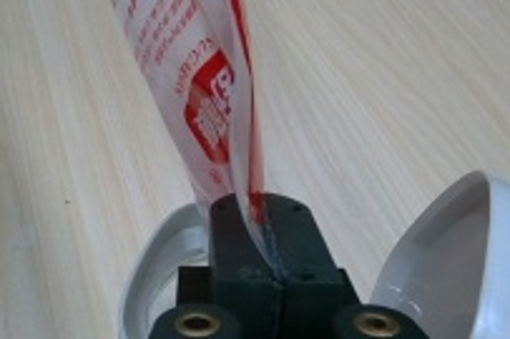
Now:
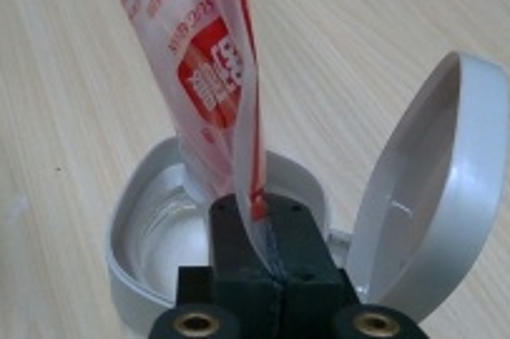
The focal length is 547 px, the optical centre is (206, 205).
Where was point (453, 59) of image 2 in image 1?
[481, 176]
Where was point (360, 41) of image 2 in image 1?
[375, 79]
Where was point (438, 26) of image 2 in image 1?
[454, 67]
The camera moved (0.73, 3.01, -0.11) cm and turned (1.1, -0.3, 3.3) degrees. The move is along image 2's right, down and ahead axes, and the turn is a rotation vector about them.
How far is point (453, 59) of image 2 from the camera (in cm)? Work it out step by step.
Same point in image 1: (481, 176)
Lens distortion: small
With the camera's turn undone = (481, 176) rotated by (-1.1, 0.3, -3.3) degrees = (482, 171)
Shift in y = 171 − 59 = 112 px
Pixels from centre = 171 − 205 = -34 px
Depth = (focal length × move down − pixels from centre × move ahead) ÷ shift = (547 × 3.01 − (-34) × (-0.11)) ÷ 112 = (1646.47 − 3.74) ÷ 112 = 1642.73 ÷ 112 = 14.7 cm
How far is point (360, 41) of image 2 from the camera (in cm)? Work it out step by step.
Same point in image 1: (375, 79)
Lens distortion: small
With the camera's turn undone = (375, 79) rotated by (-1.1, 0.3, -3.3) degrees = (370, 80)
Shift in y = 80 − 41 = 39 px
Pixels from centre = 80 − 205 = -125 px
Depth = (focal length × move down − pixels from centre × move ahead) ÷ shift = (547 × 3.01 − (-125) × (-0.11)) ÷ 39 = (1646.47 − 13.75) ÷ 39 = 1632.72 ÷ 39 = 41.9 cm
